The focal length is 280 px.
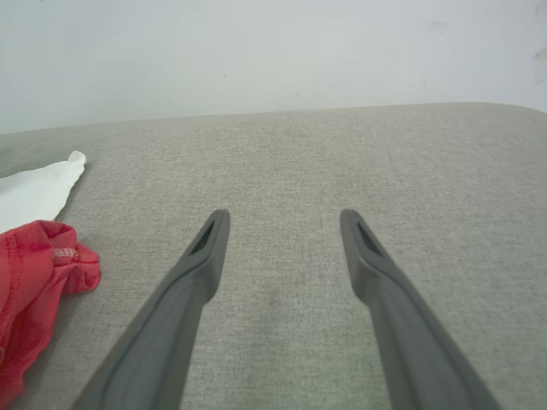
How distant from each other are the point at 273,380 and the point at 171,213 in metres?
0.135

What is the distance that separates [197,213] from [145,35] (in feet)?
1.432

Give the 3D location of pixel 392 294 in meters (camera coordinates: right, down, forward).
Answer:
(0.031, 0.023, 0.071)

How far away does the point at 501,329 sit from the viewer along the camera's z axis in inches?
5.17

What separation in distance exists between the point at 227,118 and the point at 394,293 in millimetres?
338

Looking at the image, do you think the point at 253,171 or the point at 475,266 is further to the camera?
the point at 253,171

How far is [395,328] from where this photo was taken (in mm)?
65

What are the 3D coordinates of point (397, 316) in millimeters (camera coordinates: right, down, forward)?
(30, 27, 66)

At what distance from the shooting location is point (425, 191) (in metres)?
0.209

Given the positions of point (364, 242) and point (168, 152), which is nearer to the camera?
point (364, 242)

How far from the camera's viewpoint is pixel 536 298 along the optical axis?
14.1 cm

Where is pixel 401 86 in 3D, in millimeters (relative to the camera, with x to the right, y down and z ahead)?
(238, -220, 502)

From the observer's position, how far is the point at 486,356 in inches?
4.85

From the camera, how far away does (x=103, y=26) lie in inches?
18.51

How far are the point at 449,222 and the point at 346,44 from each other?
0.402 m

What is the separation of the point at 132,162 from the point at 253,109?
322mm

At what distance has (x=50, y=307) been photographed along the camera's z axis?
0.469 ft

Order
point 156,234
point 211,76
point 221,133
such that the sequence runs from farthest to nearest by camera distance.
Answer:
point 211,76, point 221,133, point 156,234

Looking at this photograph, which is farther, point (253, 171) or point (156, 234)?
point (253, 171)

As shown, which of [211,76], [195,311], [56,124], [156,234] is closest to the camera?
[195,311]

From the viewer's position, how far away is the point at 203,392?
0.125 metres

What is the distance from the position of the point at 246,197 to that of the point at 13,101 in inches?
26.08

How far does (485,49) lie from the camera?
0.454 m
